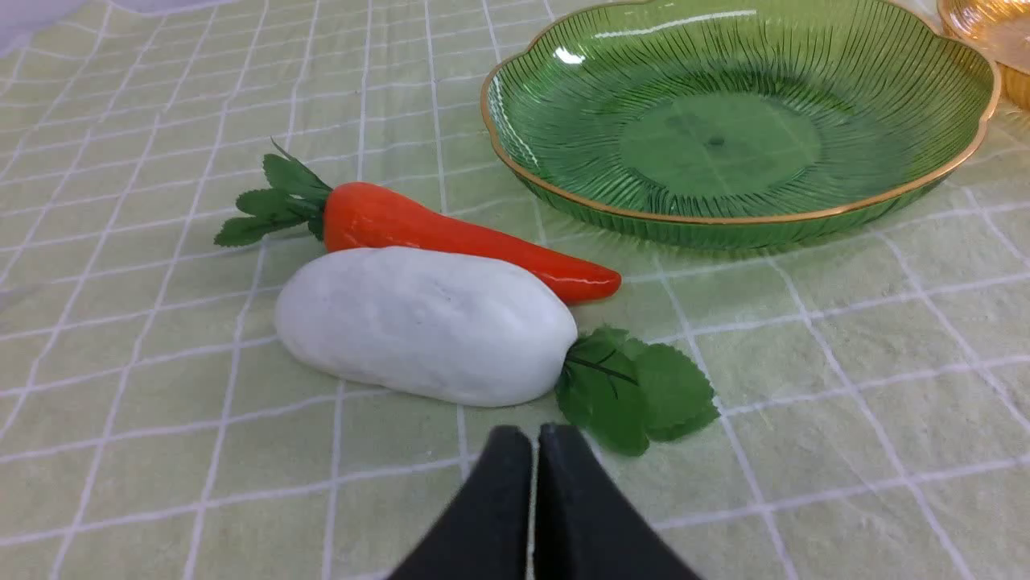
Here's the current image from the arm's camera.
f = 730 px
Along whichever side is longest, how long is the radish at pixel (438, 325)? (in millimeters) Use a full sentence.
A ruler laid along the radish at pixel (438, 325) would read about 117 mm.

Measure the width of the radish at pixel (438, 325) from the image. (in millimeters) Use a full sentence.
The radish at pixel (438, 325) is approximately 54 mm in width.

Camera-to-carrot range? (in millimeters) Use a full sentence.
From the viewpoint of this photo, the carrot is 329 mm away.

